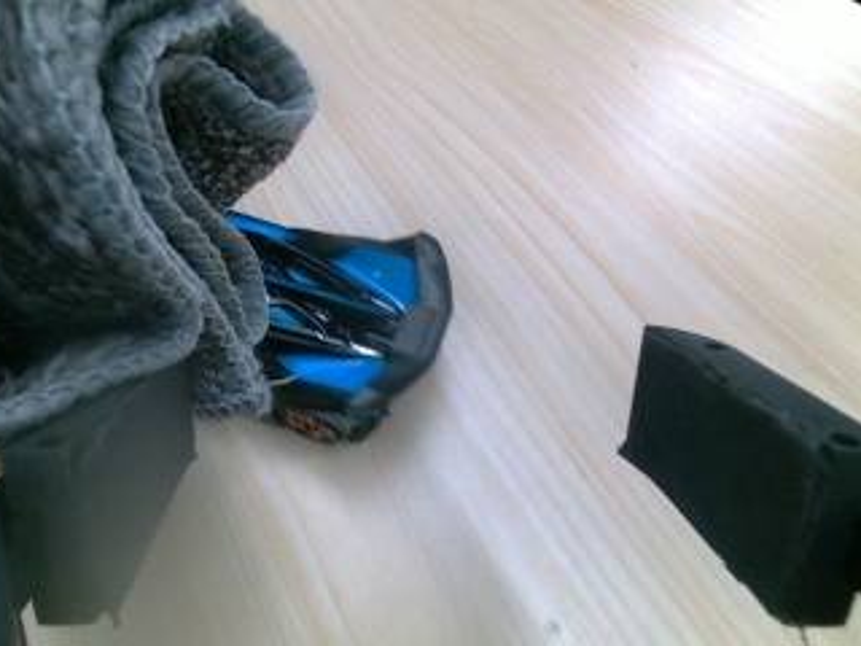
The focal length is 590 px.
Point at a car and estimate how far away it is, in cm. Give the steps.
Position in the image: (359, 289)
Endpoints: (318, 439), (342, 235)
Size in pixels = sqrt((342 - 318)**2 + (439 - 235)**2) = 205 px
Physical size ~ 6.8 cm
Depth = focal length * physical size / size in pixels = 590 * 6.8 / 205 = 19.6 cm
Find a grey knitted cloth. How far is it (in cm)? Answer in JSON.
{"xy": [33, 138], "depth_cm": 6.5}
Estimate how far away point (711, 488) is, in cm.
7.8
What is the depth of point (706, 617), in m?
0.156
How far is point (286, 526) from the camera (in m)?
0.175
